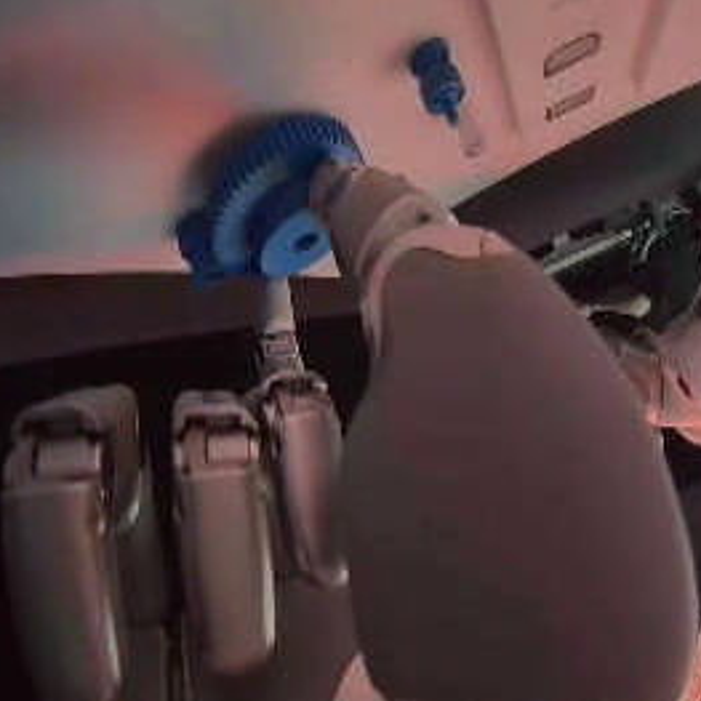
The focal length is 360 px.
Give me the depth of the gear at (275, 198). ~12.8 cm
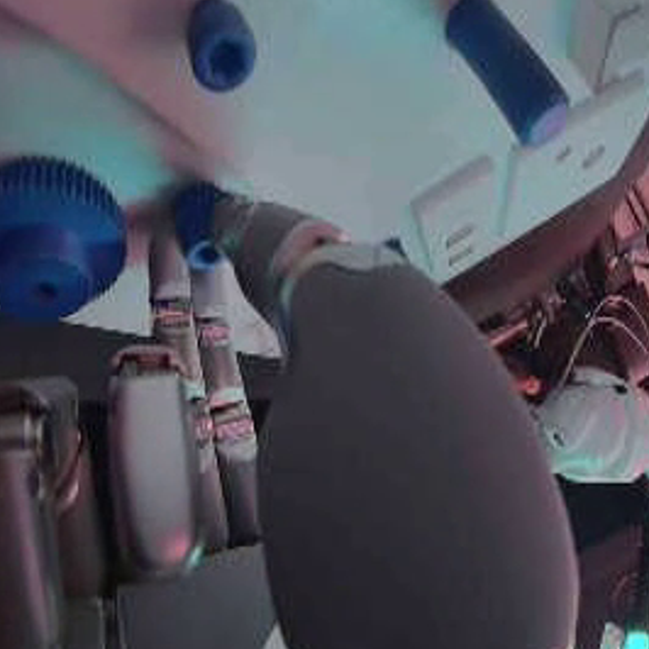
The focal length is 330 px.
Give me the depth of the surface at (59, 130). ~6.6 cm
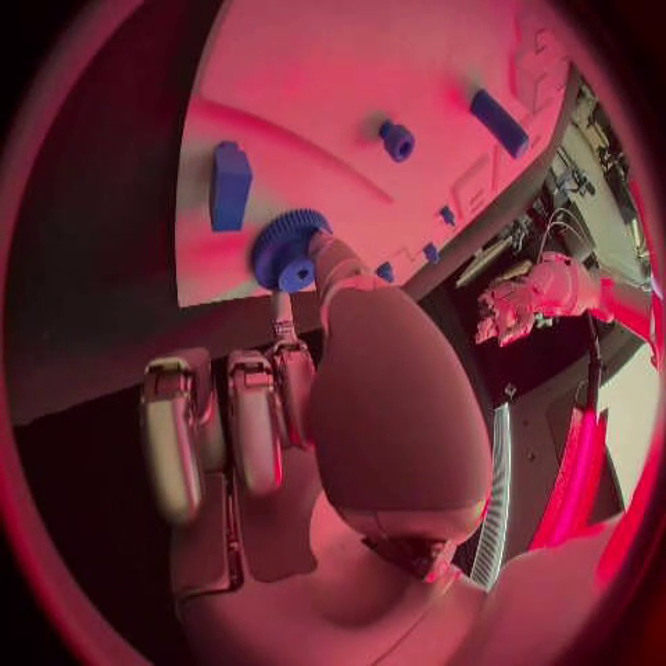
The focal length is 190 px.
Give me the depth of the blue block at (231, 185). ~4.9 cm
